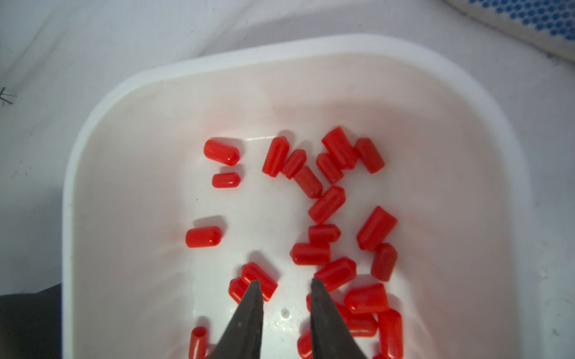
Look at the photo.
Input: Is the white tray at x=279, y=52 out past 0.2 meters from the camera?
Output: No.
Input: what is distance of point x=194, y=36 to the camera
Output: Point x=194, y=36 sits about 0.148 meters away.
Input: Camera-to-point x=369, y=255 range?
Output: Around 0.121 meters.
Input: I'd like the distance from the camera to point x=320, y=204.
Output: Depth: 0.119 meters.
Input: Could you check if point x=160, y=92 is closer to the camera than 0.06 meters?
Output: No.
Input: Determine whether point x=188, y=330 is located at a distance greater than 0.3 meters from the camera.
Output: No.
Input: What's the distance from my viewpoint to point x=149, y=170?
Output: The depth is 0.113 meters.
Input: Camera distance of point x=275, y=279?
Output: Maybe 0.132 meters.
